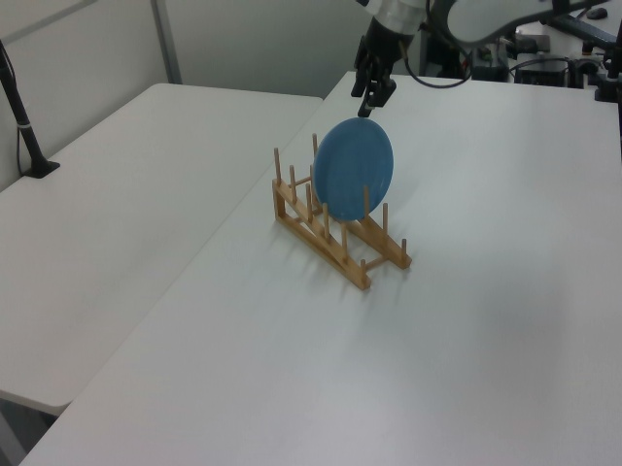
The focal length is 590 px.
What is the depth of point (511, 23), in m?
0.81
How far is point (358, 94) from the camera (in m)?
1.11
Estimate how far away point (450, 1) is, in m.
0.80
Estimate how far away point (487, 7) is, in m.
0.79
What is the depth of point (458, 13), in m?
0.80
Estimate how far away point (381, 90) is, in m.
0.99
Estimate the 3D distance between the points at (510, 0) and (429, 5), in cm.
15.3
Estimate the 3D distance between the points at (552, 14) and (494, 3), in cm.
8.1
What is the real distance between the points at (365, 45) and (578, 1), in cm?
33.3
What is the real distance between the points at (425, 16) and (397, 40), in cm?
5.8
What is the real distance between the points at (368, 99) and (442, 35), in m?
0.21
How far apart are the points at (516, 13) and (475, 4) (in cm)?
5.7
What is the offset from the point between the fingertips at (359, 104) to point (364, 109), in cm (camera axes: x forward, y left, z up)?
-3.9, -0.7, -1.7
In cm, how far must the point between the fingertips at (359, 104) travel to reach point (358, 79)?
4.5
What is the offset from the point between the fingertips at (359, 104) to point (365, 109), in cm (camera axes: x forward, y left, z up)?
-4.2, -0.9, -1.8
